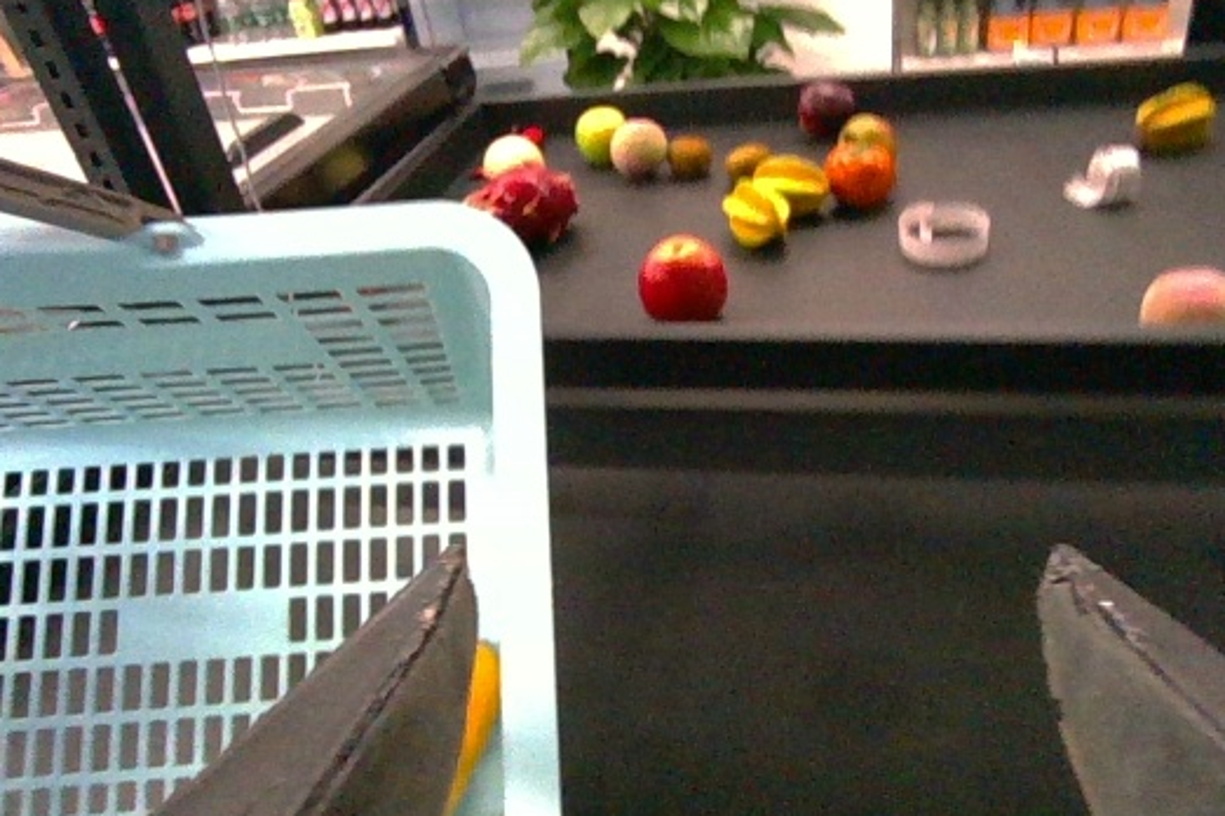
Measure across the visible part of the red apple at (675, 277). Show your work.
Real size ≈ 9.3 cm
Edges: (639, 277), (728, 277)
Size in the image = 728 - 639 = 89 px
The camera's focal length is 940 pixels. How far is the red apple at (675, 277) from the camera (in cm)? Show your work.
Distance = focal length * real size / size in the image = 940 * 9.3 / 89 = 98.2 cm
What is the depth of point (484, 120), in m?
1.564
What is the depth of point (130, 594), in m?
0.486
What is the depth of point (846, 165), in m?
1.164
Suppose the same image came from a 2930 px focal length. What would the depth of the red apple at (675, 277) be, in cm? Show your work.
Distance = focal length * real size / size in the image = 2930 * 9.3 / 89 = 306.2 cm
